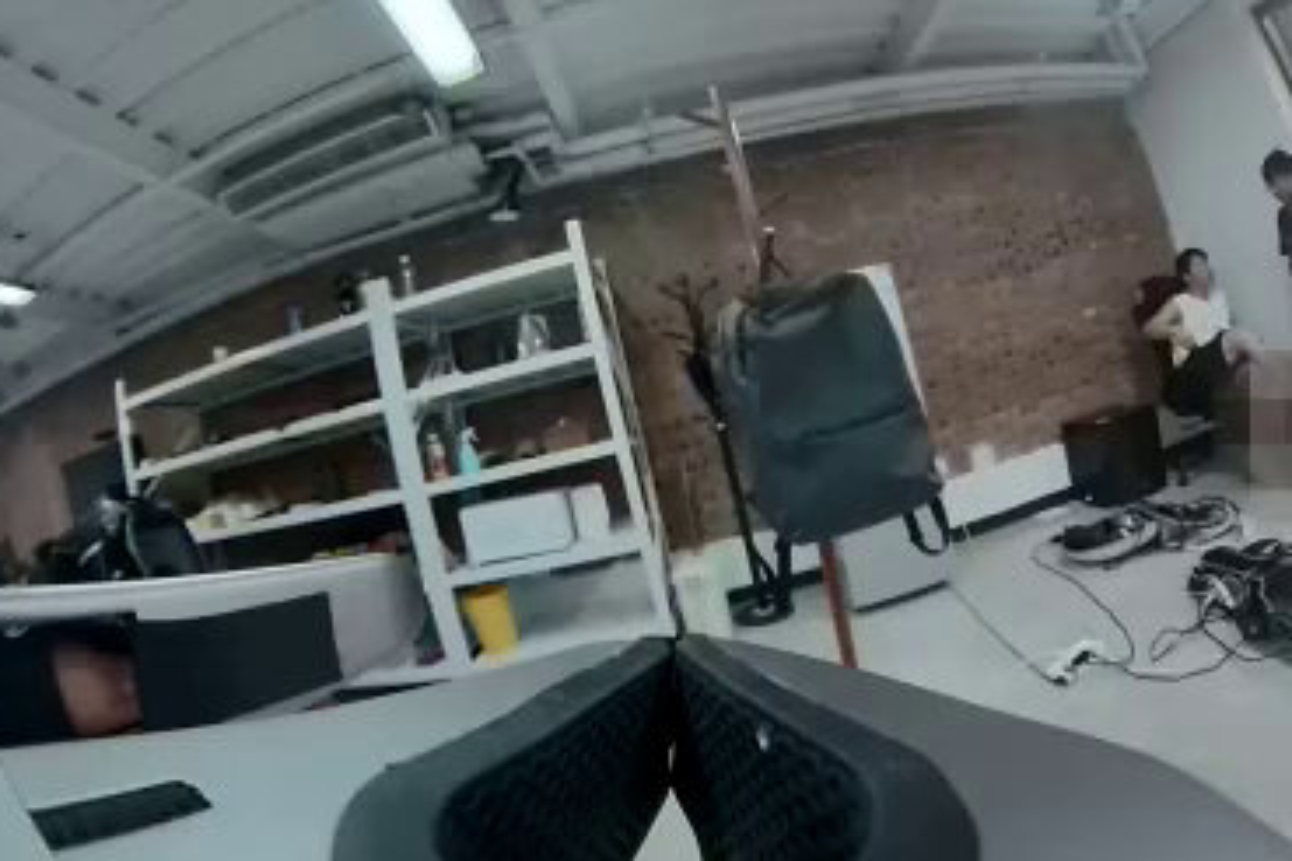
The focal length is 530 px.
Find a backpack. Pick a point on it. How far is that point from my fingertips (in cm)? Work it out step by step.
Where the fingertips would meet: at (637, 635), depth: about 10.7 cm
Backpack: at (831, 414), depth: about 75.3 cm
Forward = object depth - fingertip depth = 75.3 - 10.7 = 64.6 cm
Right of the fingertips: about 24.2 cm
Down from the fingertips: about -1.3 cm
Distance = sqrt(forward^2 + right^2 + down^2) = sqrt(64.6^2 + 24.2^2 + (-1.3)^2) = 69.0 cm
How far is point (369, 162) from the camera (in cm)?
213.3
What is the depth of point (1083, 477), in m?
2.492
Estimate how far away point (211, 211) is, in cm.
234.3
